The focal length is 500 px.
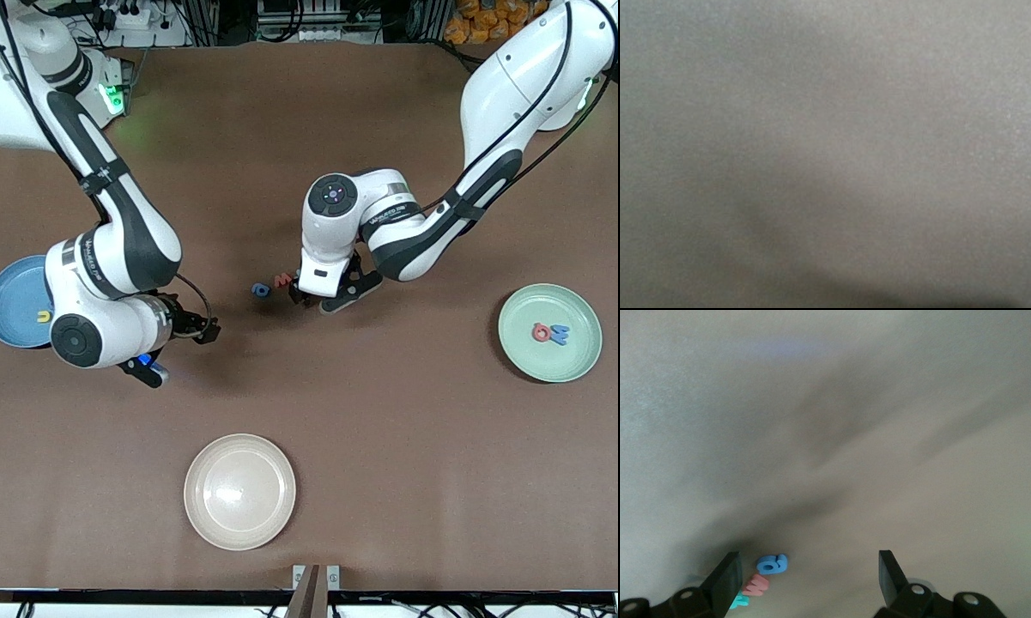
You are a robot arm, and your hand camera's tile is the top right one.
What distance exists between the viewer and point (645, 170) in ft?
0.491

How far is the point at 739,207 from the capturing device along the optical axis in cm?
14.8

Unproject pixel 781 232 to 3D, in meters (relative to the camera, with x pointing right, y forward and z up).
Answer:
(-0.012, 0.148, -0.023)

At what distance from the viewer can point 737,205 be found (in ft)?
0.487

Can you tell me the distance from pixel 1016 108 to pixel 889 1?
47 mm

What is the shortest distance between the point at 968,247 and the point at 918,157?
0.102 feet

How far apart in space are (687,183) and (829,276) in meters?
0.049

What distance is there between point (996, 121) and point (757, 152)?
0.227 ft

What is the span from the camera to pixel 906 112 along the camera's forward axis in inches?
5.53

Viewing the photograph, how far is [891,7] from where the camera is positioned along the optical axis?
0.137m

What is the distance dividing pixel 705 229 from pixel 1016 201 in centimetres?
9.1

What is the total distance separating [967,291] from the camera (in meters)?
0.145

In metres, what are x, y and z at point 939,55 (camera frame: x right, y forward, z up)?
(0.032, 0.138, 0.028)

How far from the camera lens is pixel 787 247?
14.8 cm

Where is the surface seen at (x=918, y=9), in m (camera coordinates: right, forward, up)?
(0.026, 0.137, 0.040)

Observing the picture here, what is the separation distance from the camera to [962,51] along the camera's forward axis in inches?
5.39

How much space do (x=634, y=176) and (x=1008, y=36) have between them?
0.113 meters

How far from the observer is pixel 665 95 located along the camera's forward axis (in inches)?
5.77
